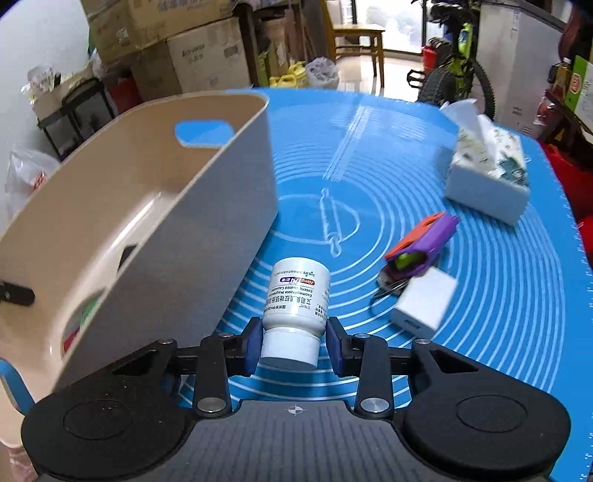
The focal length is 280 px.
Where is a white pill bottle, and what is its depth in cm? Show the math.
Location: (297, 300)
Edges: (264, 308), (326, 319)
Span in pixels = sqrt((326 - 264)^2 + (319 - 308)^2) = 63 px
Actual span: about 3.1 cm
Distance = focal length * actual span / span in pixels = 280 * 3.1 / 63 = 13.8 cm
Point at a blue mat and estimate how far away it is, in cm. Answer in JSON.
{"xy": [482, 315], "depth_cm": 18.2}
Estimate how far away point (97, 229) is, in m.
0.251
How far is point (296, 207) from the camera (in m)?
0.275
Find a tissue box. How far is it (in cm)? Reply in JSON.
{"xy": [486, 174], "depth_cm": 20.9}
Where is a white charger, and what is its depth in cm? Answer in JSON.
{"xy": [424, 302], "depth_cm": 17.5}
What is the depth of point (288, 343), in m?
0.124
